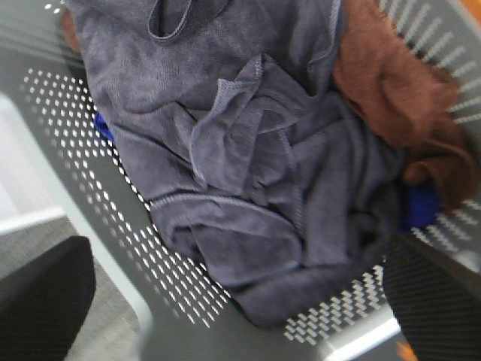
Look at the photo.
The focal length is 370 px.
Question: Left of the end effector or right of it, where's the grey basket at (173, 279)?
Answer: Left.

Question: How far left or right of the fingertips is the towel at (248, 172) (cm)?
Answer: Right 1 cm.

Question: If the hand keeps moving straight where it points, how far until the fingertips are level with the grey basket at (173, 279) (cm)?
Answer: ~14 cm.

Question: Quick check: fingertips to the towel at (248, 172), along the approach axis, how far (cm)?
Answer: ~21 cm.

